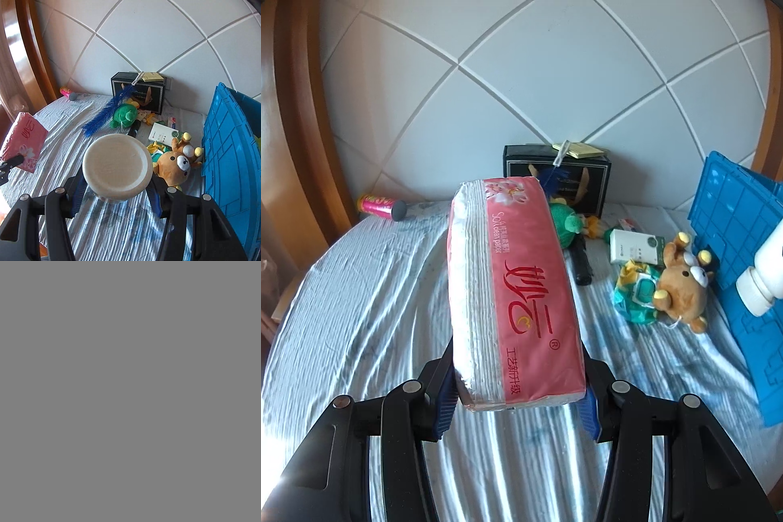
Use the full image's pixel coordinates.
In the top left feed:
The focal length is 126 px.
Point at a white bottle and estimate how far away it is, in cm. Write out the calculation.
Location: (118, 165)
Edge pixels: (83, 176), (151, 158)
Span in the image = sqrt((151 - 83)^2 + (176 - 158)^2) = 70 px
Physical span ≈ 5.0 cm
Depth = focal length * physical span / span in the image = 126 * 5.0 / 70 = 9.0 cm
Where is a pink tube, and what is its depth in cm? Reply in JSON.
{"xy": [66, 92], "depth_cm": 84.5}
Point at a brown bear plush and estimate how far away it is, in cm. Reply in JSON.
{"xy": [176, 163], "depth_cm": 33.9}
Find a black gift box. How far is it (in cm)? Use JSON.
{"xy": [138, 92], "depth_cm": 59.4}
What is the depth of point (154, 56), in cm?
53.2
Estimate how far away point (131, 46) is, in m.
0.541
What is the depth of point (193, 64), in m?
0.465
